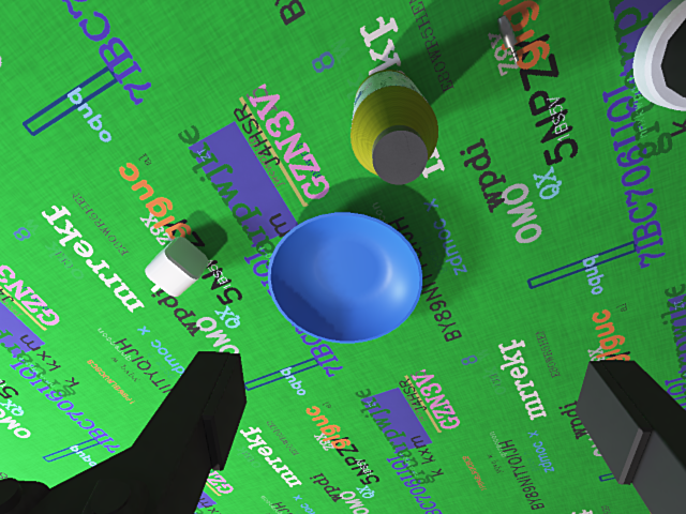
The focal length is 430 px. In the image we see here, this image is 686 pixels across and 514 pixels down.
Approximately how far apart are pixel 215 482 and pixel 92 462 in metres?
0.190

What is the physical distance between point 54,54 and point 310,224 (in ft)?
0.873

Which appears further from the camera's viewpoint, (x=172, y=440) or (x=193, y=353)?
(x=193, y=353)

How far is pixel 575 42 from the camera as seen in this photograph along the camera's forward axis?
347 millimetres

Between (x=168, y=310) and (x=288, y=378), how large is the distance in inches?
6.74

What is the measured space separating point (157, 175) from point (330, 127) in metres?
0.179

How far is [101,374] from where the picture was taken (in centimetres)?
55.9

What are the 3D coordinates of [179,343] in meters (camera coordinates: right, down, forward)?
(-0.202, 0.107, 0.527)

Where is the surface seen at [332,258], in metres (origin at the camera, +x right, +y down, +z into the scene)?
(-0.011, 0.002, 0.453)

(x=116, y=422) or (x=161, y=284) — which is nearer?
(x=161, y=284)

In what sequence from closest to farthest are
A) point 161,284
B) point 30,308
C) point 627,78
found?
point 627,78 < point 161,284 < point 30,308

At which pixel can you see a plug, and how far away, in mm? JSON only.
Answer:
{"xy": [507, 35], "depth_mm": 339}

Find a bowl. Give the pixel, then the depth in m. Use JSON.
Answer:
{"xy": [345, 277], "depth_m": 0.464}

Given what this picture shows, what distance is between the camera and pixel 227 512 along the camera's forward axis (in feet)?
2.307

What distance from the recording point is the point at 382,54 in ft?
1.175

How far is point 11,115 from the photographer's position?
398 millimetres

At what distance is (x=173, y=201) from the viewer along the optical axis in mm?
433

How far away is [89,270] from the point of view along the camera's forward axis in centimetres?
47.9

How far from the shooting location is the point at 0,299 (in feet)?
1.659

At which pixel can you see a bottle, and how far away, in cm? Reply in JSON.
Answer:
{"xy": [396, 114], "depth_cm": 24.8}
